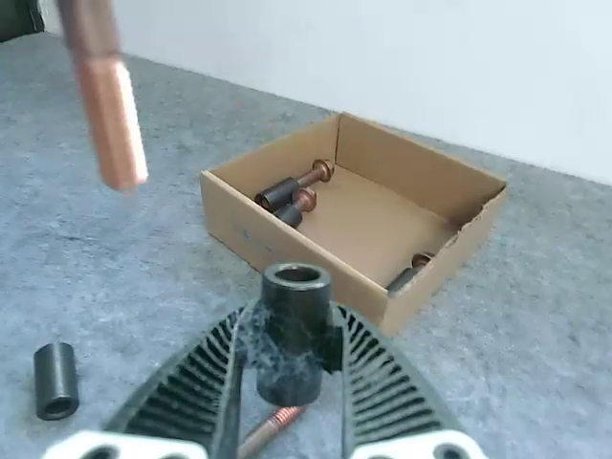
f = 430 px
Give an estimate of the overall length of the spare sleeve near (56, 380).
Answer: 37 mm
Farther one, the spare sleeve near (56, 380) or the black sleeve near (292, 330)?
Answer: the spare sleeve
